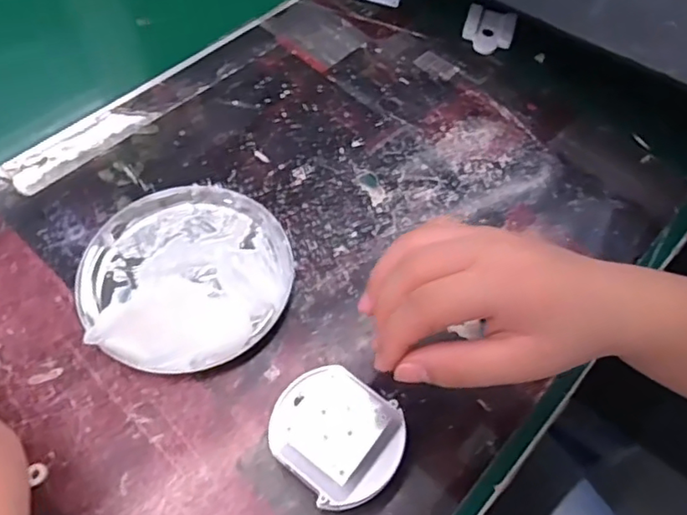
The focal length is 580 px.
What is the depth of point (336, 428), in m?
0.29
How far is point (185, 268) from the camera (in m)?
0.36
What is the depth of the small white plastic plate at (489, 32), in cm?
52.5
